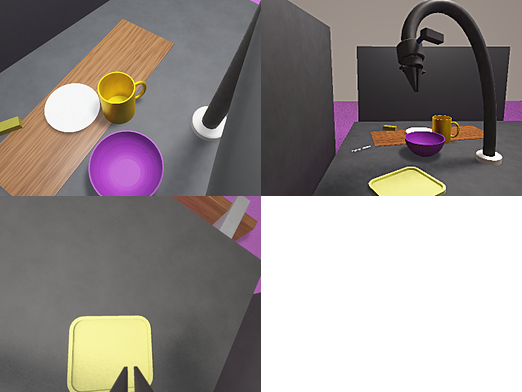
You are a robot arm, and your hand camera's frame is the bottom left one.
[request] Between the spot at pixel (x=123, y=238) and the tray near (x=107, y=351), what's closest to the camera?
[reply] The tray near (x=107, y=351).
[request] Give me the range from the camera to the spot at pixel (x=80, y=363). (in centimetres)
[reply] 37.8 cm.
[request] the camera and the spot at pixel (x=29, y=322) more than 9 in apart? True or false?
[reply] True.
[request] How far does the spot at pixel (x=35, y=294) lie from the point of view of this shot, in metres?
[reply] 0.393 m.
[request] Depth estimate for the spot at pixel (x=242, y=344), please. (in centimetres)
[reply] 60.3 cm.
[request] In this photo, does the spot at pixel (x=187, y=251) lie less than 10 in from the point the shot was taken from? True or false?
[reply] False.
